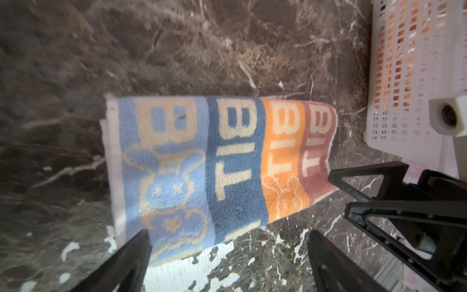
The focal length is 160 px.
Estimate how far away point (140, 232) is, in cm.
9.0
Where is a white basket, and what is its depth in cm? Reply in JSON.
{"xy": [419, 35], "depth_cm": 24.7}
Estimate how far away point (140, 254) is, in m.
0.085
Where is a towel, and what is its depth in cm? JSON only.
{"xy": [216, 165], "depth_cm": 14.8}
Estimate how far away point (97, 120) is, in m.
0.119
